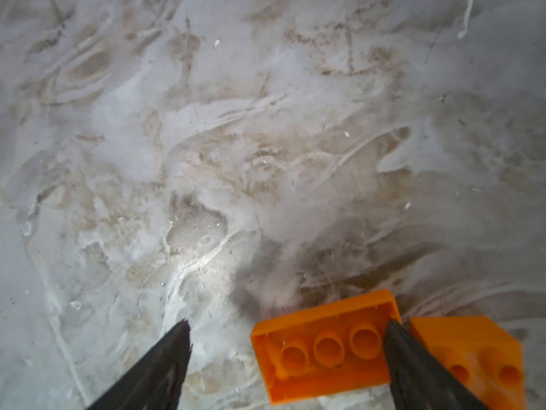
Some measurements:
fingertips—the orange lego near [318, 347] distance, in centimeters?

1.5 centimeters.

